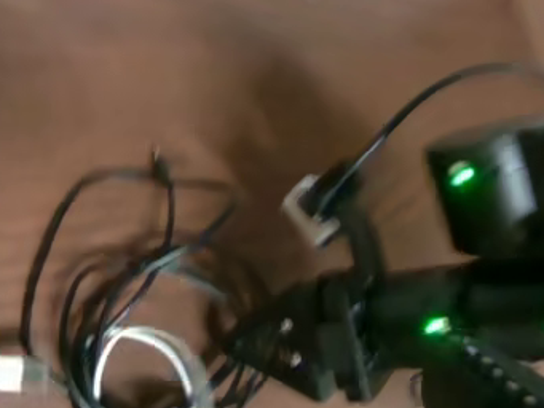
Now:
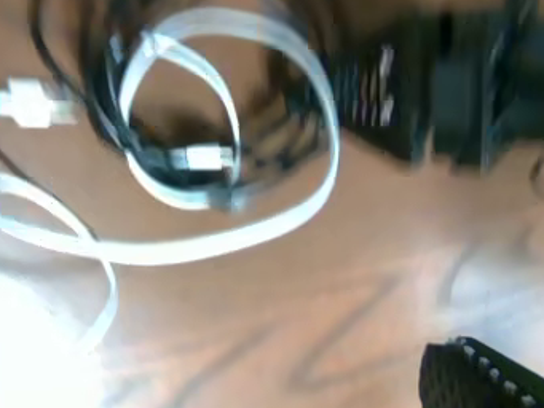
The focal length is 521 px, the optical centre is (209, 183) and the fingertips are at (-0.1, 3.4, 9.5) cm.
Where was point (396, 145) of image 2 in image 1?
[307, 389]
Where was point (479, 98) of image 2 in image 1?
[350, 350]
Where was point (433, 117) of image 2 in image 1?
[326, 364]
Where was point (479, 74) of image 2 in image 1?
[346, 333]
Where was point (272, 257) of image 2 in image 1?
out of view
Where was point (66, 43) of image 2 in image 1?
[49, 345]
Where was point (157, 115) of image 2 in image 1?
[124, 388]
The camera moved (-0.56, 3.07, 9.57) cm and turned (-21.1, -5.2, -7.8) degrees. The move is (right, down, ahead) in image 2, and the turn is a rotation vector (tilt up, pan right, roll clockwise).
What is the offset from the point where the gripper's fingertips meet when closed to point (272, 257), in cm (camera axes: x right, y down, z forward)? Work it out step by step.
Same point in image 1: out of view, so can't triangulate
Depth by eye ≈ 30.9 cm
Right of the camera = (x - centre x) · depth / focal length = (272 - 209) · 30.9 / 521 = 3.7 cm
Down from the camera = (y - centre y) · depth / focal length = (257 - 183) · 30.9 / 521 = 4.4 cm
From the fingertips = (right, down, depth) - fingertips = (3.7, 4.4, 30.9) - (-0.1, 3.4, 9.5) = (3.8, 1.0, 21.4) cm
Between the fingers? no
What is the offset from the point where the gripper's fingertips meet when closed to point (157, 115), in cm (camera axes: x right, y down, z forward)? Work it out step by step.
Same point in image 1: (124, 388)
Lens distortion: small
With the camera's turn undone = (124, 388) rotated by (21.1, 5.2, 7.8) degrees = (164, 177)
Shift in y = 177 - 115 = 62 px
Pixels from centre = 177 - 183 = -6 px
Depth = (focal length · move down - pixels from centre · move ahead) / shift = (521 · 3.07 - (-6) · 9.57) / 62 = (1599.47 - (-57.42)) / 62 = 1656.89 / 62 = 26.7 cm
Right of the camera = (x - centre x) · depth / focal length = (157 - 209) · 26.7 / 521 = -2.7 cm
Down from the camera = (y - centre y) · depth / focal length = (115 - 183) · 26.7 / 521 = -3.5 cm
From the fingertips = (right, down, depth) - fingertips = (-2.7, -3.5, 26.7) - (-0.1, 3.4, 9.5) = (-2.6, -6.9, 17.2) cm
Between the fingers? no
